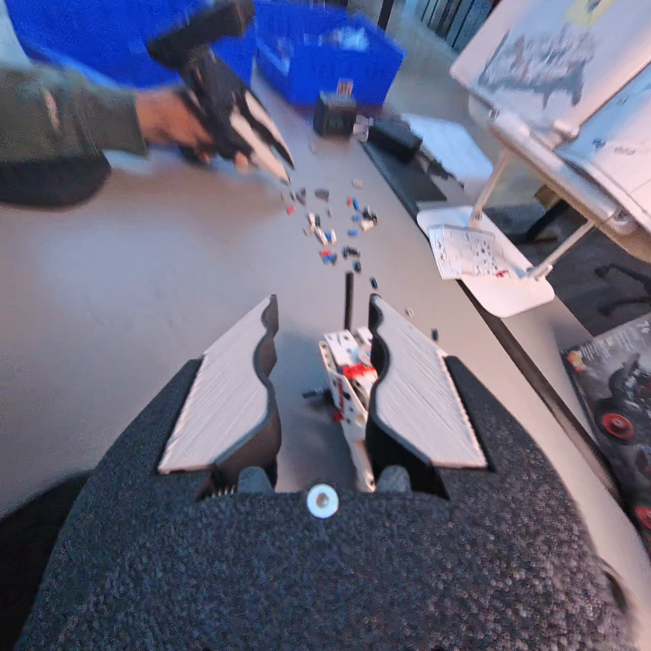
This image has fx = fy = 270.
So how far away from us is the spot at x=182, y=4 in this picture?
About 518 mm.

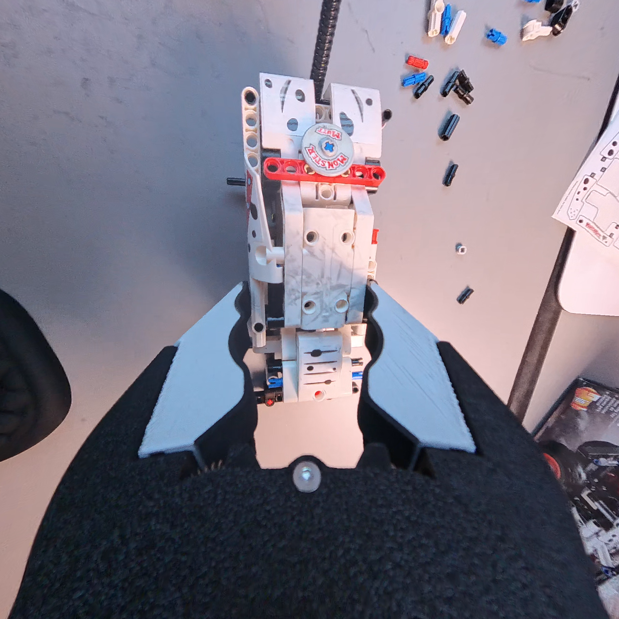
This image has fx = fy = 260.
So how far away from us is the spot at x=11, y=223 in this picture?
About 159 mm.

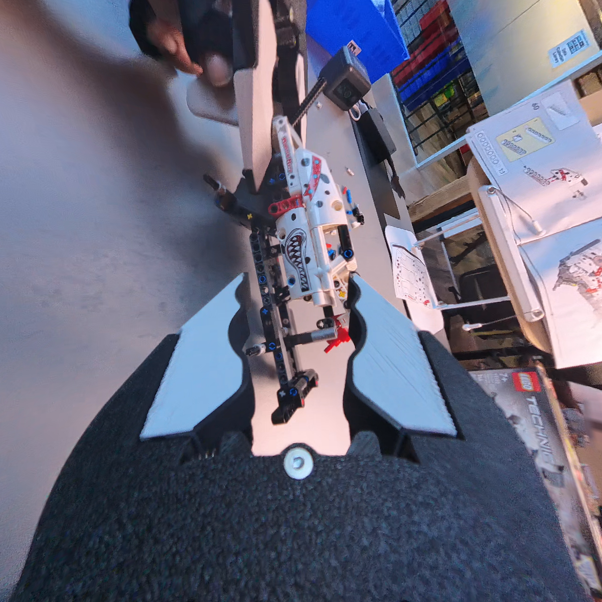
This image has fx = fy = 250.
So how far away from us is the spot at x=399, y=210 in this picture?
About 573 mm.

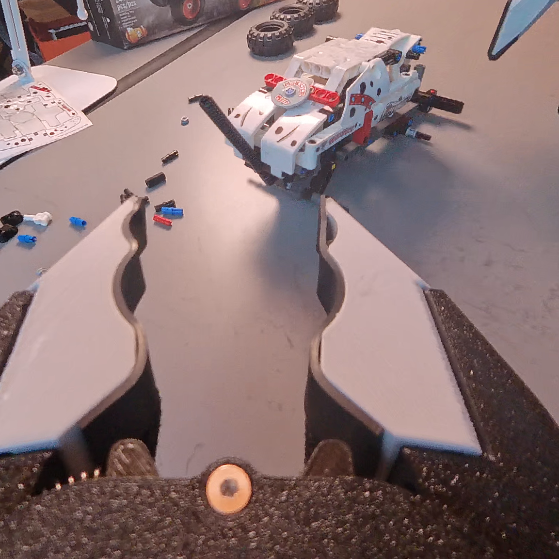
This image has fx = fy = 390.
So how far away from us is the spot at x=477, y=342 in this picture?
About 86 mm.

